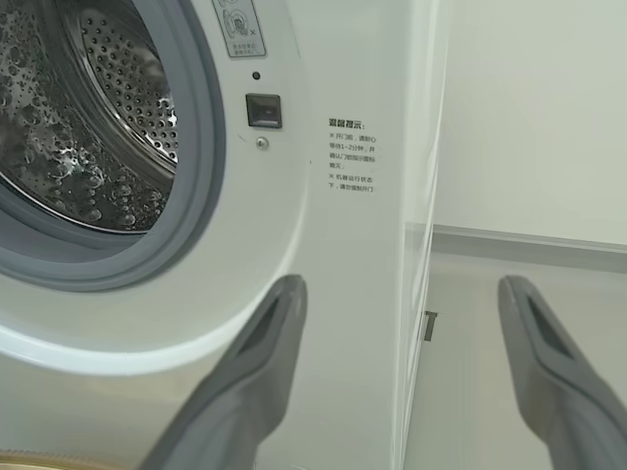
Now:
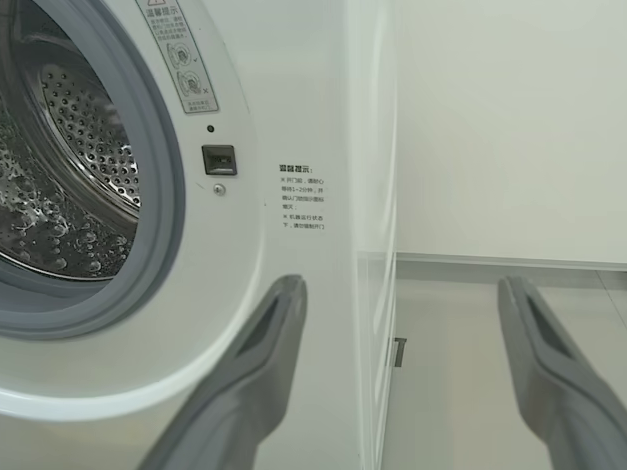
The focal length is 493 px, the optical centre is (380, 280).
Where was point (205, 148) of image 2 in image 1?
[249, 97]
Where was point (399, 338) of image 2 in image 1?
[430, 312]
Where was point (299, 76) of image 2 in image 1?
[357, 19]
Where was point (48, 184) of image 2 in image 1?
[85, 134]
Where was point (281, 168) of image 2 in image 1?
[331, 122]
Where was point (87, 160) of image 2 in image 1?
[124, 111]
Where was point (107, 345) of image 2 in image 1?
[139, 301]
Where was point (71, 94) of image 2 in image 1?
[110, 42]
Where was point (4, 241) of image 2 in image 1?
[39, 189]
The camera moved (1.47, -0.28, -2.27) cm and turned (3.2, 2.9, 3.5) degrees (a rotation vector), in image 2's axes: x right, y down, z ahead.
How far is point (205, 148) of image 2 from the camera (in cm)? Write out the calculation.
Match in image 1: (249, 97)
Lens distortion: small
Without the rotation = (249, 97) rotated by (-3.2, -2.9, -3.5) degrees = (214, 134)
Shift in y = 134 − 148 = -14 px
Pixels from centre = 134 − 280 = -146 px
Depth = (focal length × move down − pixels from centre × move ahead) ÷ shift = (493 × (-0.28) − (-146) × (-2.27)) ÷ (-14) = (-138.04 − 331.42) ÷ (-14) = -469.46 ÷ (-14) = 33.5 cm
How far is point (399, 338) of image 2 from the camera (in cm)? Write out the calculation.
Match in image 1: (430, 312)
Lens distortion: small
Without the rotation = (430, 312) rotated by (-3.2, -2.9, -3.5) degrees = (408, 337)
Shift in x = 408 − 399 = 9 px, too small to triangulate
Depth by eye ≈ 95.7 cm
